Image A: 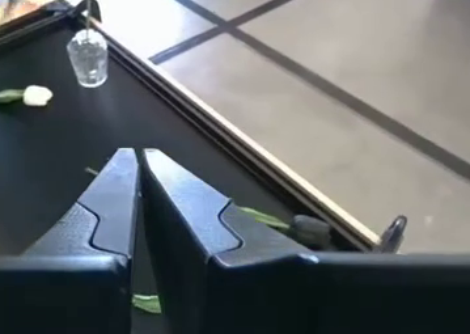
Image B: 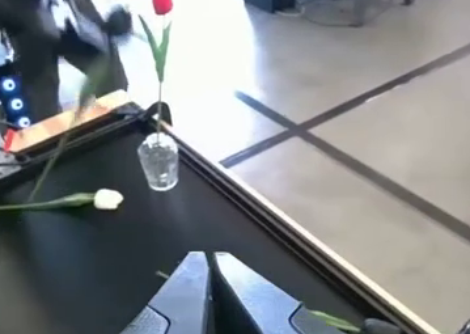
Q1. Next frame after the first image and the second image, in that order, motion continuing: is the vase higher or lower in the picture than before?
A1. lower

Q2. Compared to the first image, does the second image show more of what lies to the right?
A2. no

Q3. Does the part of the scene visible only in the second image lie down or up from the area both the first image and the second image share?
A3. up

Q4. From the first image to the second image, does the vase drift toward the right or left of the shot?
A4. right

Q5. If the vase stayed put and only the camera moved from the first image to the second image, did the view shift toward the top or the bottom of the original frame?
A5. the top

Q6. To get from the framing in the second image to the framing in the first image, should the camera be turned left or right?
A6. right

